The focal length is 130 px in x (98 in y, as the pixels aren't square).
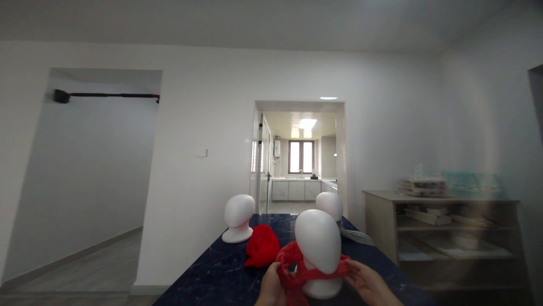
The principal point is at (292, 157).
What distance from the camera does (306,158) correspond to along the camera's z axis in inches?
192.13

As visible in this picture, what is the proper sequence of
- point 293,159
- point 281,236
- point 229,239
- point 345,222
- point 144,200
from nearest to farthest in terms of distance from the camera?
1. point 229,239
2. point 281,236
3. point 345,222
4. point 144,200
5. point 293,159

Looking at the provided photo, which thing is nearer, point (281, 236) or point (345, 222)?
point (281, 236)

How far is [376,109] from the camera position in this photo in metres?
1.523

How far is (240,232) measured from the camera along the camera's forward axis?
2.331 feet

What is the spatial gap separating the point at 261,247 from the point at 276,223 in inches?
13.49

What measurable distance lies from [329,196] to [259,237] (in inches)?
19.78

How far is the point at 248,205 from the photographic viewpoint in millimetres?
762

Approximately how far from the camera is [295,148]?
16.063 feet

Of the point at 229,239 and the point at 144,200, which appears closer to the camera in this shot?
the point at 229,239

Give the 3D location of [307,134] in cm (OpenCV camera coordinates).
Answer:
(50.7, -99.8, 439.1)

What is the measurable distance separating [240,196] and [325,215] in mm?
521

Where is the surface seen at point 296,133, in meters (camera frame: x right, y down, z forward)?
(0.160, -0.972, 4.208)

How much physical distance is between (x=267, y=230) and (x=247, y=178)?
0.553m

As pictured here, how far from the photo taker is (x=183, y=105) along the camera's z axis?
3.866 ft

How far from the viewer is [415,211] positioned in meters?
1.117

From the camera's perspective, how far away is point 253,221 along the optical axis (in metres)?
0.972

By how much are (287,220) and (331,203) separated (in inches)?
15.76

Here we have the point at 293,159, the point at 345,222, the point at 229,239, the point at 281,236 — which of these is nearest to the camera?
the point at 229,239

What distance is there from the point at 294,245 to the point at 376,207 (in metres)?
0.840

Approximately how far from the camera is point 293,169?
5.011 meters

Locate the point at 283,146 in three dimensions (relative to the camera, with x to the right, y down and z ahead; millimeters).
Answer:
(-275, -470, 4585)
